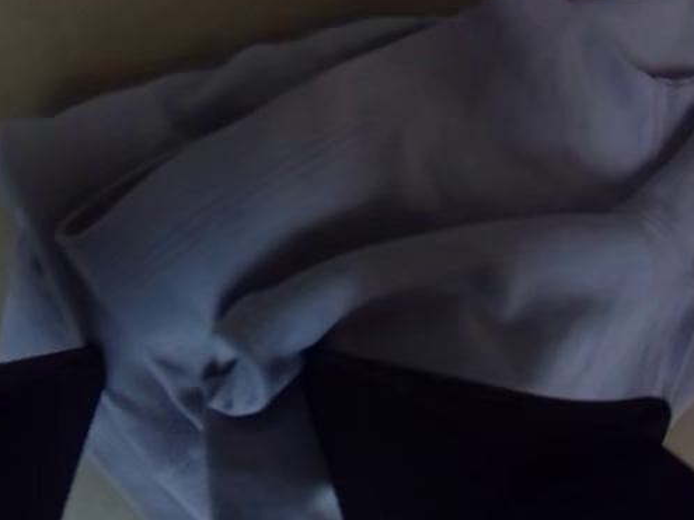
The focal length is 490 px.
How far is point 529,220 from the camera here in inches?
4.83

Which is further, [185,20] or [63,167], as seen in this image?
[185,20]

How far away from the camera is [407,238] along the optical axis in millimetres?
111

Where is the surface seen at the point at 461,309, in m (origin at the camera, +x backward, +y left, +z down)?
(-0.112, -0.027, 0.011)

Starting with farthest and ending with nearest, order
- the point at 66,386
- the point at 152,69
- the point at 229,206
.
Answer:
the point at 152,69
the point at 229,206
the point at 66,386

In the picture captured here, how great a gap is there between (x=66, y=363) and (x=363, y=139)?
79 millimetres

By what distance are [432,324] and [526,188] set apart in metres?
0.052

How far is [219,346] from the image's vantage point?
0.094 meters

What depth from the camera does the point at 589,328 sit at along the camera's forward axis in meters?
0.127

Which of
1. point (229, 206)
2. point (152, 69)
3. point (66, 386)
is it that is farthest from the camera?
point (152, 69)

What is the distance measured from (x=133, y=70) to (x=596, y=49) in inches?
6.01

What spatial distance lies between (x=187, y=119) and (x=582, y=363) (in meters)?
0.124

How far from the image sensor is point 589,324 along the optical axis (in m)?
0.127

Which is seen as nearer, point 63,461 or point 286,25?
point 63,461

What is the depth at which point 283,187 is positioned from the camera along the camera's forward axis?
99 millimetres

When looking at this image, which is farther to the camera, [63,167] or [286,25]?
[286,25]

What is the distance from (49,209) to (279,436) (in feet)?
0.233

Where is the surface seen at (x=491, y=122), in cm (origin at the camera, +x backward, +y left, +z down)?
(-12.8, -4.2, -3.7)

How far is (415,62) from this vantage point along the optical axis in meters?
0.120

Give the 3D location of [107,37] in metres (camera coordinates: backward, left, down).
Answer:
(-0.111, 0.062, -0.062)

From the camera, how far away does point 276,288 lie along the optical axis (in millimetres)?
97

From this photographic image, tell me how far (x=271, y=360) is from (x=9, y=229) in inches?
2.97

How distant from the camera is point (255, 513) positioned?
9.8 centimetres
